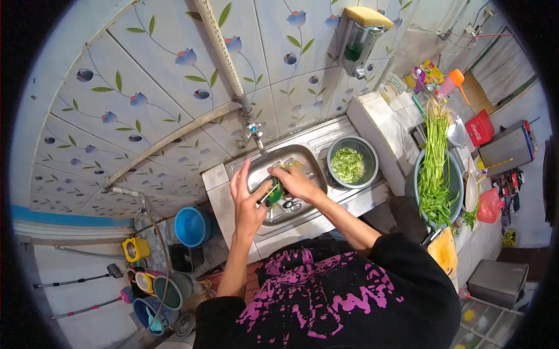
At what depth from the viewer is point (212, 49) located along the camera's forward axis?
0.848 feet

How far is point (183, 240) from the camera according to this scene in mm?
1257

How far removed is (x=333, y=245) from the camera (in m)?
0.516

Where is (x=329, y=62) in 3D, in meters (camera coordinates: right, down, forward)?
(0.137, -0.364, 0.446)

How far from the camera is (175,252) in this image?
124.2cm

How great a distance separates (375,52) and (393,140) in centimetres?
37.6

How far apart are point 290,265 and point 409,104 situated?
4.316 ft

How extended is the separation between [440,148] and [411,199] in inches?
9.71

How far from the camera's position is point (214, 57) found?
0.939ft

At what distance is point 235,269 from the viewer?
387 millimetres

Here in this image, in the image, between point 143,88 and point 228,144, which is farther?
point 228,144

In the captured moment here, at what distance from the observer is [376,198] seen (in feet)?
2.521

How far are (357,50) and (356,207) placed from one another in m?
0.659

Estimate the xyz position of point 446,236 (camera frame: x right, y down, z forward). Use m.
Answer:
(0.746, 0.253, 0.536)

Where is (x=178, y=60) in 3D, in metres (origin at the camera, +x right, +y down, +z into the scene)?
(-0.214, -0.244, 0.251)

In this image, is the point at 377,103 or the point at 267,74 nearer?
the point at 267,74

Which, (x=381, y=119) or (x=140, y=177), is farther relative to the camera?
(x=381, y=119)

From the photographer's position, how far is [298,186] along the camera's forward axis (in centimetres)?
39.8

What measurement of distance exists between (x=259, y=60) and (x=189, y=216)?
1336 mm

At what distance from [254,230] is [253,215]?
39 mm

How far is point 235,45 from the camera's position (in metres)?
0.285

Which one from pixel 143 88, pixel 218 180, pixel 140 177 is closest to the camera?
pixel 143 88

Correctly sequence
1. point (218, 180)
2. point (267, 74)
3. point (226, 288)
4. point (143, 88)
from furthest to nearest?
point (218, 180) > point (267, 74) > point (226, 288) > point (143, 88)
